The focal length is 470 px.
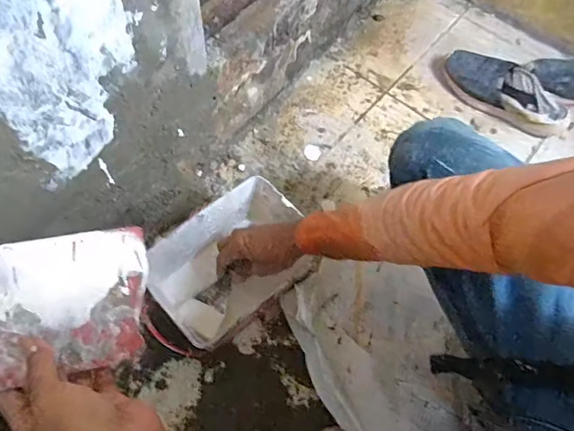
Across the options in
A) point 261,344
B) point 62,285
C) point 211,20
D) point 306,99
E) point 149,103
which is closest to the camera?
point 62,285

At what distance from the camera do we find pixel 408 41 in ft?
3.504

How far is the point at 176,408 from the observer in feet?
2.321

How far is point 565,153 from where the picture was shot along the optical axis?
962mm

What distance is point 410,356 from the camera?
0.739 metres

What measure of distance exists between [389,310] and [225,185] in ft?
1.208

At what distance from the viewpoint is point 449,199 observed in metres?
0.459

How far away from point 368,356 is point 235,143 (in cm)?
46.5

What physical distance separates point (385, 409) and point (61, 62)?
24.28 inches

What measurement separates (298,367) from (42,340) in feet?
1.442

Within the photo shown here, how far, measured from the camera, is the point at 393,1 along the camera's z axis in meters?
1.111

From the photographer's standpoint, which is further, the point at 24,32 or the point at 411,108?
the point at 411,108

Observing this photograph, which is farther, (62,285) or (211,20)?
(211,20)

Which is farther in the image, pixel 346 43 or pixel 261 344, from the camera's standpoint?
pixel 346 43

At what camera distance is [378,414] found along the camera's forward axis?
674 millimetres

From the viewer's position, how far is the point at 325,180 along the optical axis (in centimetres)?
89.6

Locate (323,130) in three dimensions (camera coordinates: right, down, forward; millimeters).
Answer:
(73, -170, 944)

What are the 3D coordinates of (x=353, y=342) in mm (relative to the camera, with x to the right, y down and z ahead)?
(103, 198, 742)

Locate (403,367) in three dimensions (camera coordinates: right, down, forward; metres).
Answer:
(0.177, 0.231, 0.727)

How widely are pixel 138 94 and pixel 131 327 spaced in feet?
1.157

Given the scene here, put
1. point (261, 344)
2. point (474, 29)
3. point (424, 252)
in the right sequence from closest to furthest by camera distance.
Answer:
1. point (424, 252)
2. point (261, 344)
3. point (474, 29)

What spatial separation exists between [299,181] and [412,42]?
0.449 m

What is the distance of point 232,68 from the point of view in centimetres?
77.7
